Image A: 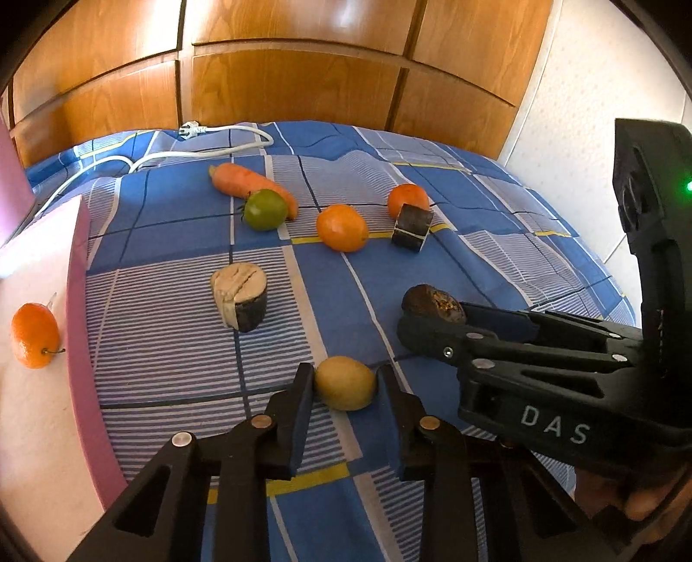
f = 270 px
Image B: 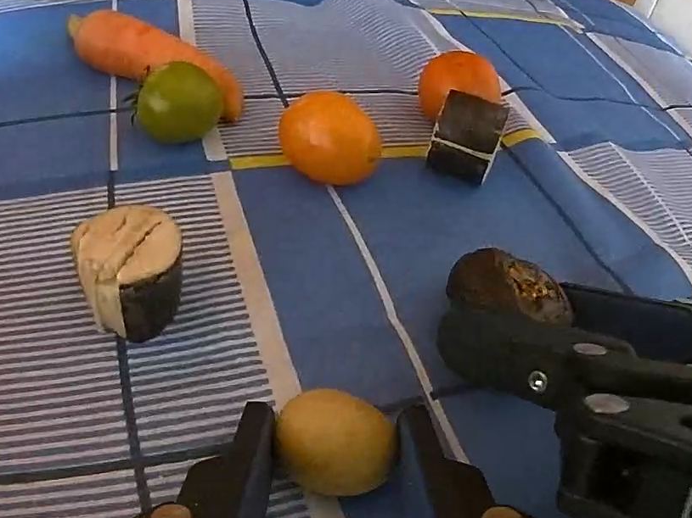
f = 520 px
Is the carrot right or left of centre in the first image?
left
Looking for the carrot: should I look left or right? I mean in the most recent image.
left
